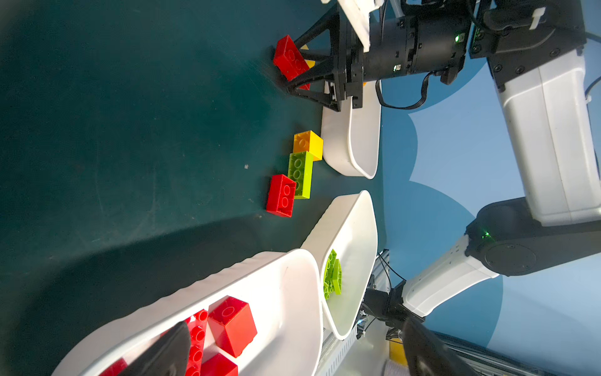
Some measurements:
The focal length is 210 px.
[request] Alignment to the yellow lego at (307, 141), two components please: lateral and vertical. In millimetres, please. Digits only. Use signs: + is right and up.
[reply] +20, +26
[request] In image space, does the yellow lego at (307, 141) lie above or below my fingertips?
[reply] above
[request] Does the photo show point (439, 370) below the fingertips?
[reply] yes
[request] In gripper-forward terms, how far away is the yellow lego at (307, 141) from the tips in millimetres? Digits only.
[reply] 254
